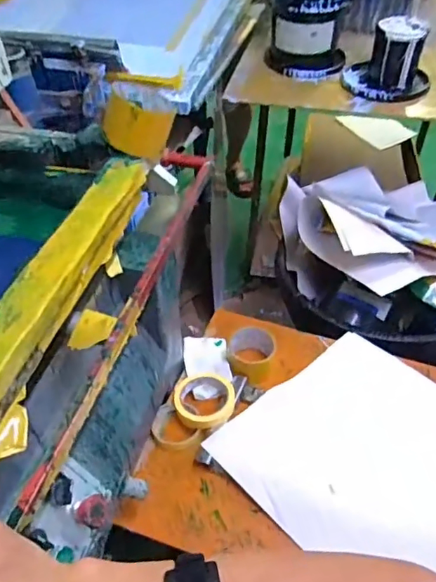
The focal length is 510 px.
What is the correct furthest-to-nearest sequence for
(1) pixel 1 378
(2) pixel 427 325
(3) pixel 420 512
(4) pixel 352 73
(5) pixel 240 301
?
(5) pixel 240 301
(4) pixel 352 73
(2) pixel 427 325
(3) pixel 420 512
(1) pixel 1 378

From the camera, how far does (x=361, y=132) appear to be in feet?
8.137

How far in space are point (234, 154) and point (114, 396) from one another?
6.477ft

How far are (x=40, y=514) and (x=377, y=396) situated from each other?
58.7cm

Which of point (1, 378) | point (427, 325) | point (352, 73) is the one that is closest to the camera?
point (1, 378)

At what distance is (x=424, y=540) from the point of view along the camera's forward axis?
69.1 centimetres

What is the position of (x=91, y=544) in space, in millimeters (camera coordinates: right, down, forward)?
(-158, 316, 602)

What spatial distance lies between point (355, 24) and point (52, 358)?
5.105 ft

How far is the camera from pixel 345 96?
1372 millimetres

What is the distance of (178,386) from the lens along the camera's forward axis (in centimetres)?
85.9

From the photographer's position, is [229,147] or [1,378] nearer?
[1,378]

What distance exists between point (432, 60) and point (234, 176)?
1.014 m

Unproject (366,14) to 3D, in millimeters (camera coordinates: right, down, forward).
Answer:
(451, -828, 1671)

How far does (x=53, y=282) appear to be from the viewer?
48.1 cm

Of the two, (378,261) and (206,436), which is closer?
(206,436)

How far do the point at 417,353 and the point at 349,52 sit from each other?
1086mm

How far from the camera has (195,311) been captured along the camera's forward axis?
1.872 m

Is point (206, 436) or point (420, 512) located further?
point (206, 436)

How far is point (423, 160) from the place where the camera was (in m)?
2.293

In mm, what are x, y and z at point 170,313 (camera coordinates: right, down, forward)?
(-76, 38, 813)

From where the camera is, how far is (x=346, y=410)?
2.775ft

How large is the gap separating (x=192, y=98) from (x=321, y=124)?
1.089 meters

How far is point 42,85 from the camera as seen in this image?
3.991 ft
